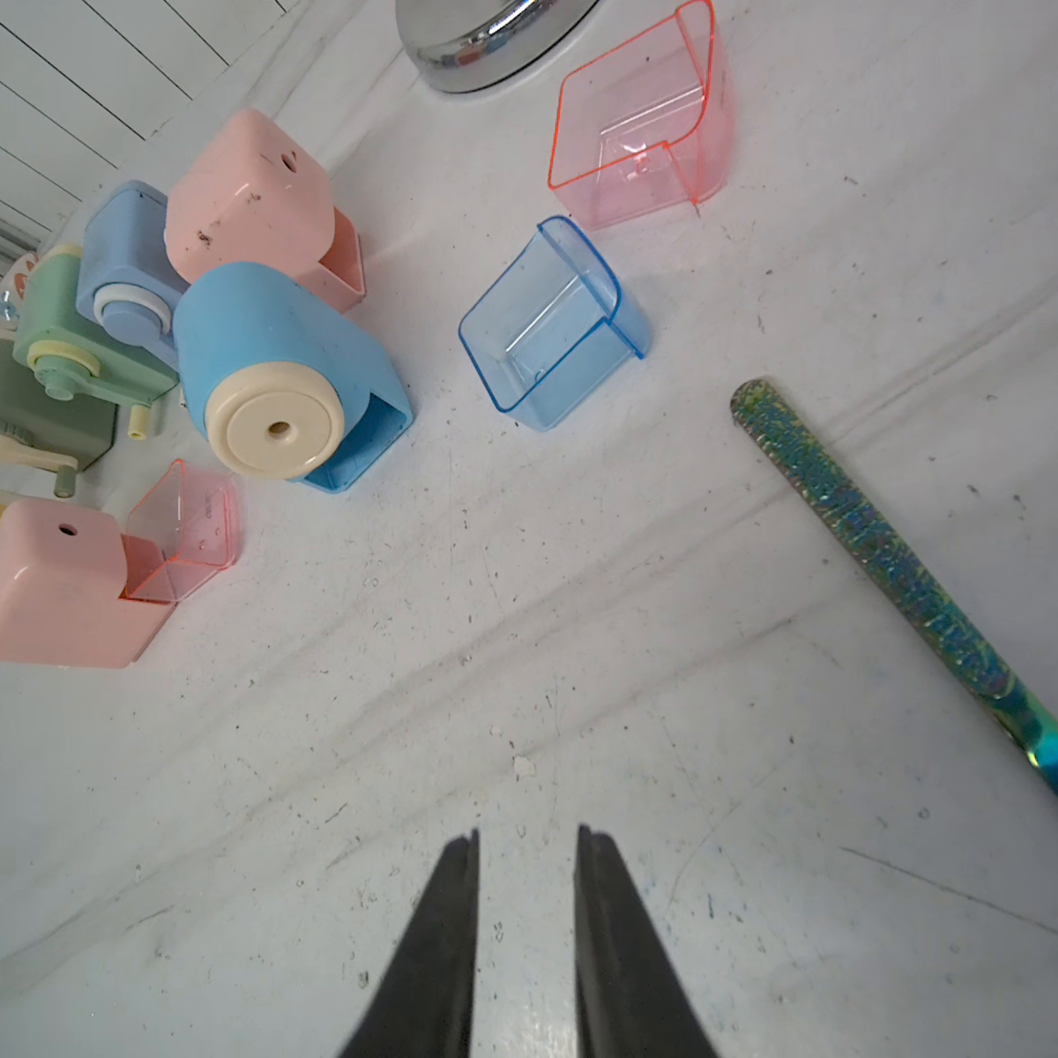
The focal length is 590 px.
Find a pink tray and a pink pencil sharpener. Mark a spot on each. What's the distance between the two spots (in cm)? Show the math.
Pink tray: pixel (672, 68), depth ≈ 24.7 cm
Pink pencil sharpener: pixel (255, 200), depth ≈ 25.7 cm
Gap across the image ≈ 18.4 cm
Depth gap = 25.7 - 24.7 = 1.0 cm
Distance = √(gap across the image² + depth gap²) = √(18.4² + 1.0²) = 18.4 cm
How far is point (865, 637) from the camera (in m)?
0.161
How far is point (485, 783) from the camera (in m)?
0.209
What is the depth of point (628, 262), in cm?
23.4
